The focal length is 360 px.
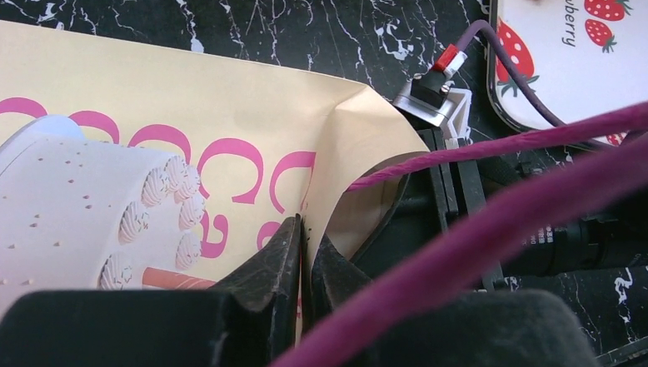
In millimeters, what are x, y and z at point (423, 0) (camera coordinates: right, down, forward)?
(102, -188, 372)

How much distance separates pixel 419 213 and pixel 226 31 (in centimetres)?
24.0

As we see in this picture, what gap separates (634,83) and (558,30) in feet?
0.34

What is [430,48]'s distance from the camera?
14.19 inches

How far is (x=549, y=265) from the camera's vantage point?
0.659ft

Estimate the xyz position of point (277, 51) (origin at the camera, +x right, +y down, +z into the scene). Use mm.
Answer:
(-42, -120, 323)

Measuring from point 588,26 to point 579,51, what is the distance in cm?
3.8

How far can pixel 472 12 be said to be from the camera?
38.3 cm

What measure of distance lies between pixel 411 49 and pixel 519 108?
122mm

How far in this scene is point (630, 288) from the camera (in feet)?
1.14

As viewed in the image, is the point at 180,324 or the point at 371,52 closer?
the point at 180,324

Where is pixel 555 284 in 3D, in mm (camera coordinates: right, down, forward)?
(209, 91, 332)

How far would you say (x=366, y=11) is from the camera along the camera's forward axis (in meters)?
0.35

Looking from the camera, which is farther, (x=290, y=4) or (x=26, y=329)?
(x=290, y=4)

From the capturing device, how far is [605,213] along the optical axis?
0.19 m

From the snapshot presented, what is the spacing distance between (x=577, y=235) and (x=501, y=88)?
0.22 m

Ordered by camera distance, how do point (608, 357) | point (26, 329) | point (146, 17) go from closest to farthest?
point (26, 329), point (146, 17), point (608, 357)

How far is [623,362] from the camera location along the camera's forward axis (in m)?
0.33

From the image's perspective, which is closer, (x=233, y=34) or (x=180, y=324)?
(x=180, y=324)

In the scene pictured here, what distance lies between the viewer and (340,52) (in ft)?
1.10

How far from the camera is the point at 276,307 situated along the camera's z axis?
0.253 ft

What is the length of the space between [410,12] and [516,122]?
15.1cm

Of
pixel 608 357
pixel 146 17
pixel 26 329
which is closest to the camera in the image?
pixel 26 329
